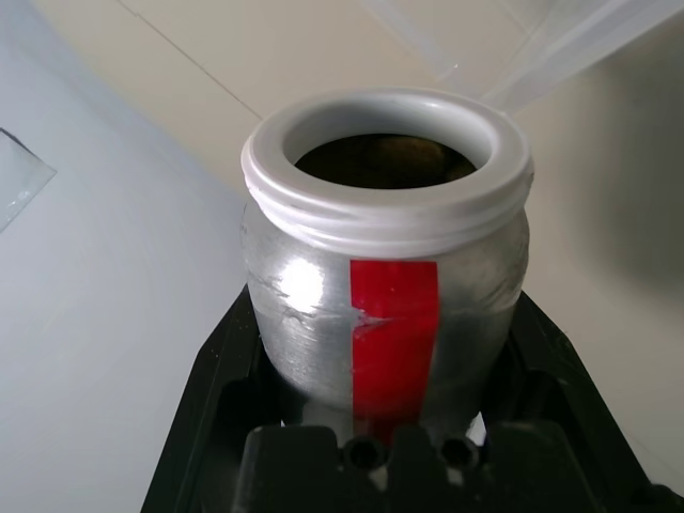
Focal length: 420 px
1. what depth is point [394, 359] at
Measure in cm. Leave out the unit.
6.7
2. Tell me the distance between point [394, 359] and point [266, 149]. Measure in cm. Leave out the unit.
4.1
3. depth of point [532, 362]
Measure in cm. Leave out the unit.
7.7
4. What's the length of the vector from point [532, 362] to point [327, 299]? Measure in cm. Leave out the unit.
4.1
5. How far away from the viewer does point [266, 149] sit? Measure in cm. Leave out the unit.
7.2
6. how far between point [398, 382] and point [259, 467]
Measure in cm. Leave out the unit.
2.5
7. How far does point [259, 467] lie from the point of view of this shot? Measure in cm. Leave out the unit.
6.0
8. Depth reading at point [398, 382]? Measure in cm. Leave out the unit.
7.0
